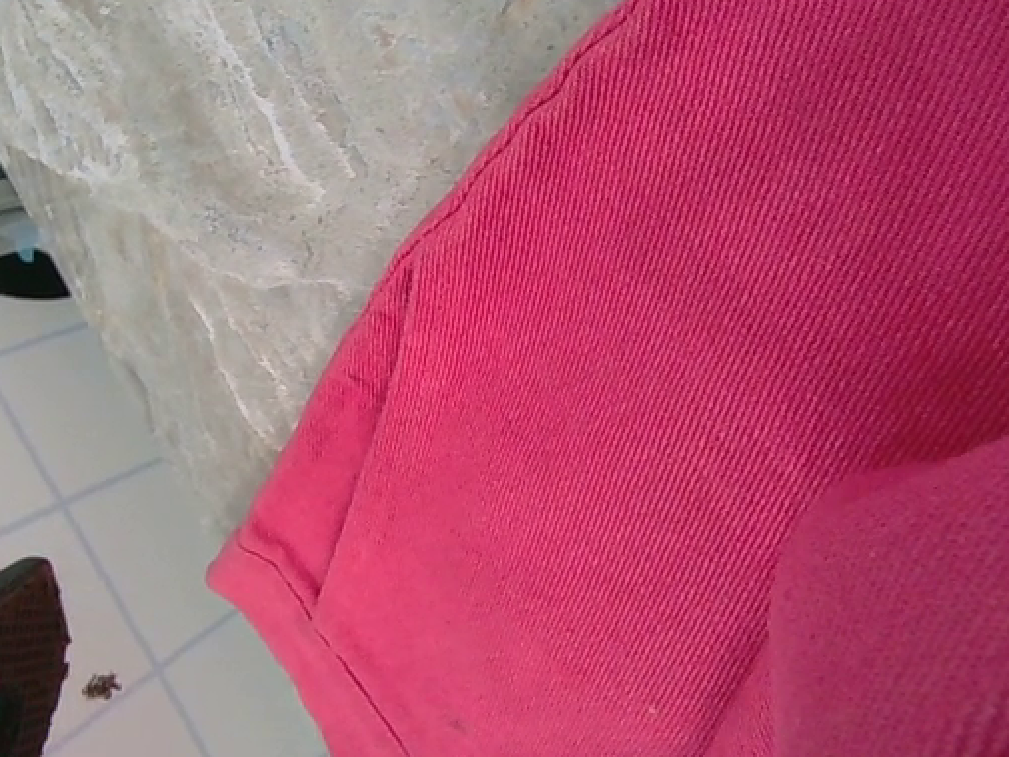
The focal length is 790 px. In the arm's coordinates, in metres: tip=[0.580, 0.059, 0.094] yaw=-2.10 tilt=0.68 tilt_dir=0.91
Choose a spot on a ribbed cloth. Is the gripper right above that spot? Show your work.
Ribbed cloth: at (688, 344)
Going straight down, the gripper lands at: (694, 370)
Error right in the picture ≈ -0.003 m
Error up in the picture ≈ 0.005 m
Picture right, in the arm's axes = (cos(yaw), sin(yaw)) = (cos(-2.10), sin(-2.10)) = (-0.505, -0.863)
Picture up, in the arm's axes = (-sin(yaw), cos(yaw)) = (0.863, -0.505)
Move = error right × picture right + error up × picture up = -0.003 × (-0.505, -0.863) + 0.005 × (0.863, -0.505) = (0.006, 0.000) m
Target = tip + move = (0.580, 0.059) + (0.006, 0.000) = (0.586, 0.059) m
Distance to move = √(0.006² + 0.000²) = 0.006 m
Lined up (within 0.02 m)? 0.006 < 0.02, so yes
